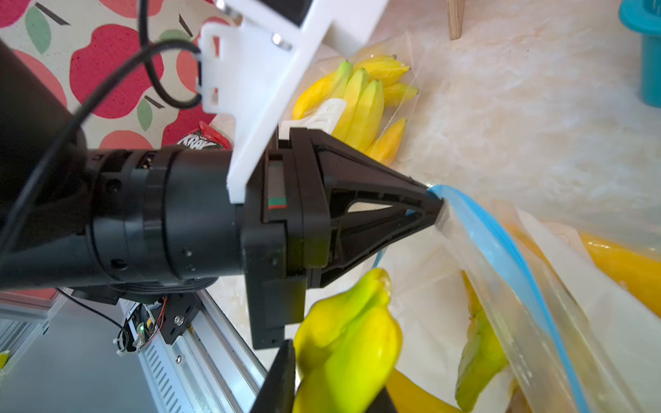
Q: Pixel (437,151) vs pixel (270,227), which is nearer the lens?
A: pixel (270,227)
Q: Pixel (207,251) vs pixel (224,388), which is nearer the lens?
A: pixel (207,251)
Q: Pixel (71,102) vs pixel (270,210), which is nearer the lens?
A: pixel (270,210)
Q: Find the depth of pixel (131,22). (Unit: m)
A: approx. 0.546 metres
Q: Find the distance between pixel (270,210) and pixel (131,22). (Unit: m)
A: approx. 0.704 metres
